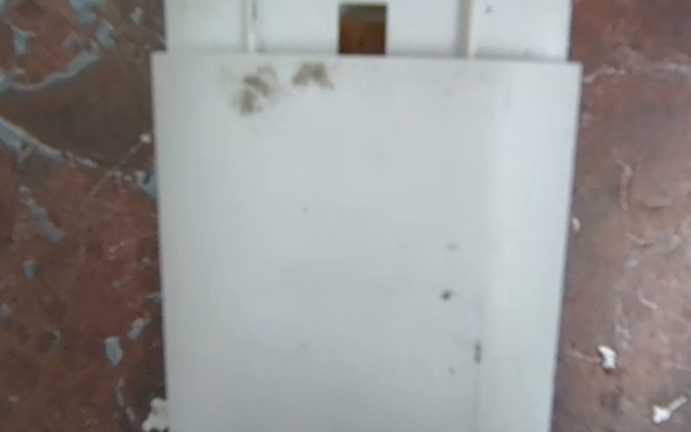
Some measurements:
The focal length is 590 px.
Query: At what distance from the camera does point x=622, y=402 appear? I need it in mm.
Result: Looks like 92 mm.
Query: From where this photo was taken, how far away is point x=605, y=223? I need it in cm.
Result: Roughly 8.7 cm.
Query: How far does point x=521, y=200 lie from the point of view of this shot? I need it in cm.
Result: Close to 7.0 cm.
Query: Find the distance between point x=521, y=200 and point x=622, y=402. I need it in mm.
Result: The distance is about 42 mm.
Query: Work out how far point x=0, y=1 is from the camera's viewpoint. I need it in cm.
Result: I'd say 9.0 cm.
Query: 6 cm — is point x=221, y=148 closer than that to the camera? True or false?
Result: false
